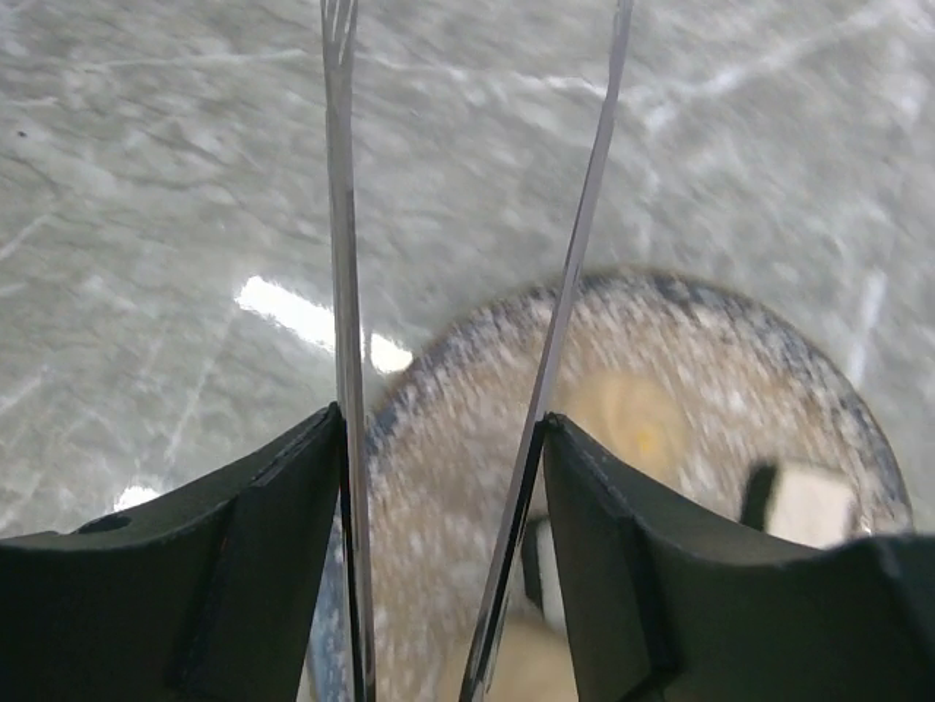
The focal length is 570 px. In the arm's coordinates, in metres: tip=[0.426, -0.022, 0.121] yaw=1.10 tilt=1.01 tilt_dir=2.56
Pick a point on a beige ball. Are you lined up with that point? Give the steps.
Beige ball: pixel (621, 408)
Going straight down, the gripper lands at: (414, 422)
Offset right in the picture ≈ 0.079 m
Offset up in the picture ≈ 0.006 m
Picture right, in the arm's axes = (cos(yaw), sin(yaw)) = (cos(1.10), sin(1.10)) = (0.454, 0.891)
Picture up, in the arm's axes = (-sin(yaw), cos(yaw)) = (-0.891, 0.454)
Move = offset right × picture right + offset up × picture up = 0.079 × (0.454, 0.891) + 0.006 × (-0.891, 0.454) = (0.031, 0.073) m
Target = tip + move = (0.426, -0.022) + (0.031, 0.073) = (0.457, 0.051) m
Length of the move = √(0.031² + 0.073²) = 0.079 m
Lined up (within 0.02 m)? 0.079 ≥ 0.02, so no
